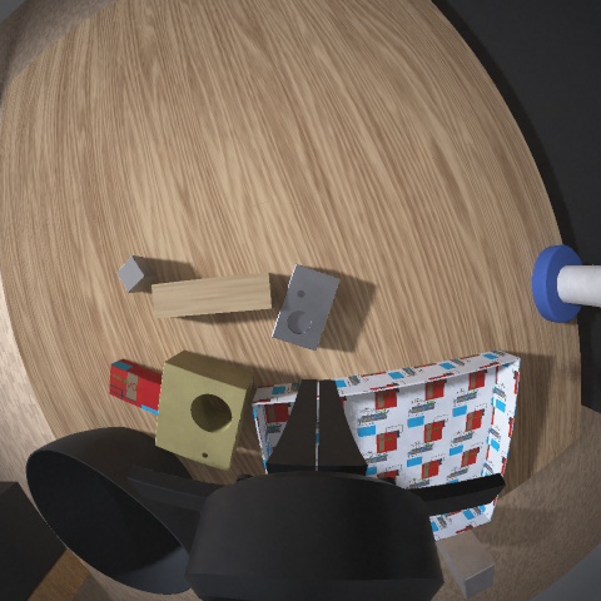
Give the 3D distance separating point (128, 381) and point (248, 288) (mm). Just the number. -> 142
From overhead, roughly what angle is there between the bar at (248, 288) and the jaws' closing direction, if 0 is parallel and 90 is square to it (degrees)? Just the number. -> 6
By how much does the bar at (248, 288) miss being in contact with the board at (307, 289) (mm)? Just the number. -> 6
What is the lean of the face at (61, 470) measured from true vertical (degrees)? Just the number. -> 14
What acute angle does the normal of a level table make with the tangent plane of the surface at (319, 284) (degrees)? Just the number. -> 90
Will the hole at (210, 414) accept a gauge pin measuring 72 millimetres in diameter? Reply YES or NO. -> NO
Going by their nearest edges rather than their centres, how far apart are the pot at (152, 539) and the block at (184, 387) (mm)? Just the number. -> 16
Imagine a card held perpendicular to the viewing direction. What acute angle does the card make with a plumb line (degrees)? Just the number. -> 86
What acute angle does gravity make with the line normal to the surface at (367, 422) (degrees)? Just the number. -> 0
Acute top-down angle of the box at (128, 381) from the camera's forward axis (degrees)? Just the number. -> 72
